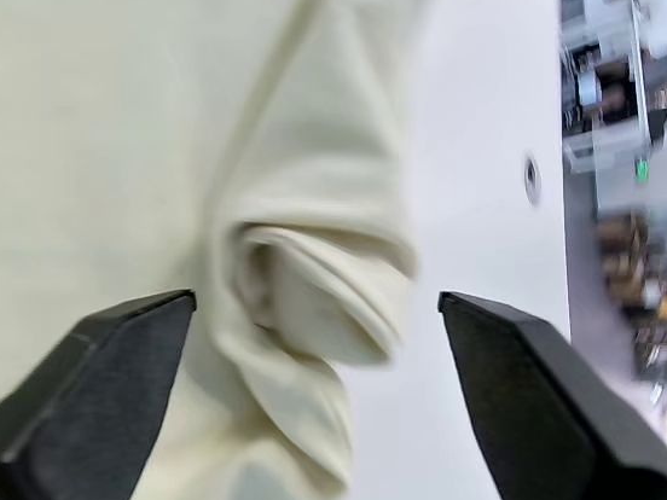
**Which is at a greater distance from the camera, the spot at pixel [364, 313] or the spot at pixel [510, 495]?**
The spot at pixel [364, 313]

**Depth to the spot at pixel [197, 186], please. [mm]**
114 millimetres

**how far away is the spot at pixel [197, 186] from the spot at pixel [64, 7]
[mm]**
55 millimetres

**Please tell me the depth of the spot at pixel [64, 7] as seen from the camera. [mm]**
98 millimetres

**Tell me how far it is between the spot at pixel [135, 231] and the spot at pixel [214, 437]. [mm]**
67 millimetres

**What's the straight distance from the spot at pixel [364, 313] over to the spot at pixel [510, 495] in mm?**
57 millimetres

